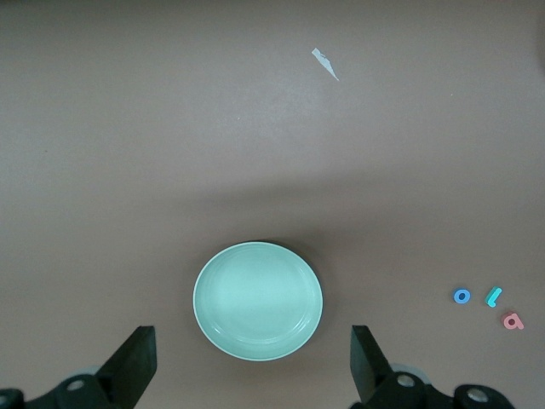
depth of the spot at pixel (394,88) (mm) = 463
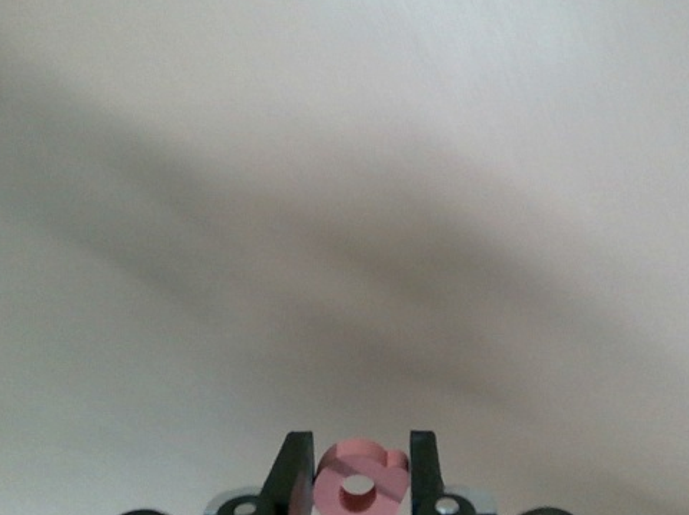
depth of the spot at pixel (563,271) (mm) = 230
